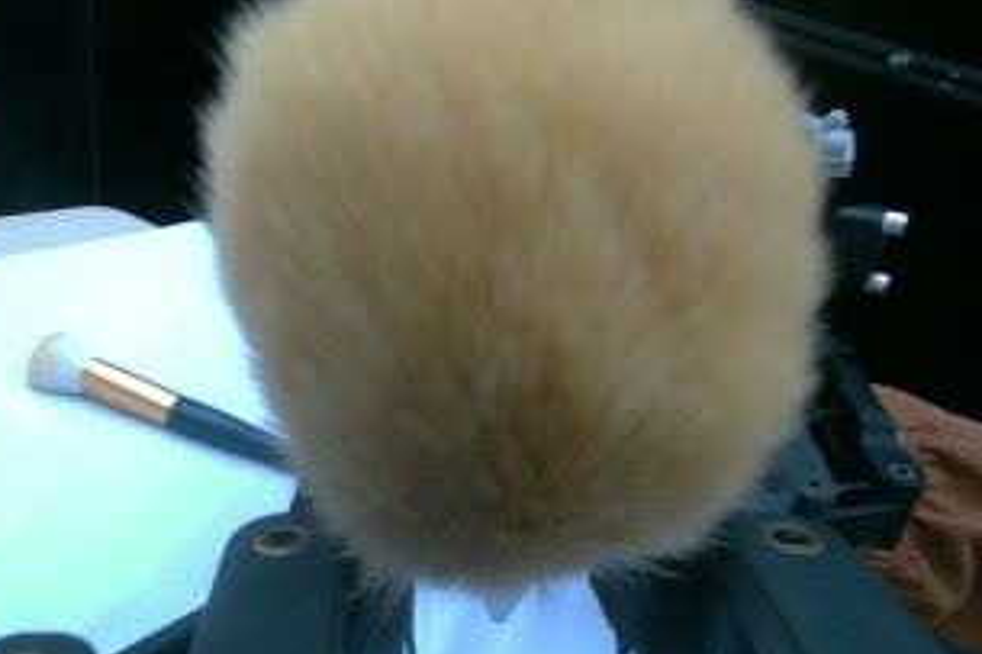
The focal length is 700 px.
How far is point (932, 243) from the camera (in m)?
1.05
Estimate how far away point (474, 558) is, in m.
0.06
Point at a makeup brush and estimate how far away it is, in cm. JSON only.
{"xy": [69, 372], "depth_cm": 33.3}
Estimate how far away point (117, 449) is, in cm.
31.9
